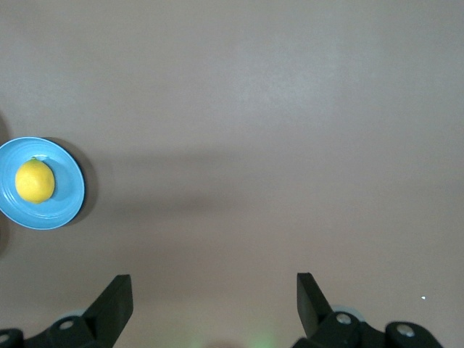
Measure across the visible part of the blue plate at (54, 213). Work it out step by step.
Actual size ~ 19.7 cm
Edge pixels: (42, 138), (42, 229)
Apparent size = 229 - 138 = 91 px
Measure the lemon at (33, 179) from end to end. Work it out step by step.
Actual size ~ 8.1 cm
Edge pixels: (23, 163), (46, 199)
Apparent size = sqrt((46 - 23)**2 + (199 - 163)**2) = 43 px
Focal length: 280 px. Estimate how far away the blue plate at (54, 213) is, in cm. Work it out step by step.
Depth = focal length * actual size / apparent size = 280 * 19.7 / 91 = 60.6 cm
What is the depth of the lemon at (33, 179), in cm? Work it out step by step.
Depth = focal length * actual size / apparent size = 280 * 8.1 / 43 = 52.7 cm
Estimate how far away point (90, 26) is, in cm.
53.4
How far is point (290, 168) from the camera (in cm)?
58.9
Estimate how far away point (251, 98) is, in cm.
55.9
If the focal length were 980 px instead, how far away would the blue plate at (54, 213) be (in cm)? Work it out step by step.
Depth = focal length * actual size / apparent size = 980 * 19.7 / 91 = 212.2 cm
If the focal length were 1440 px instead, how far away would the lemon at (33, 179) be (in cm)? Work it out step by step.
Depth = focal length * actual size / apparent size = 1440 * 8.1 / 43 = 271.3 cm
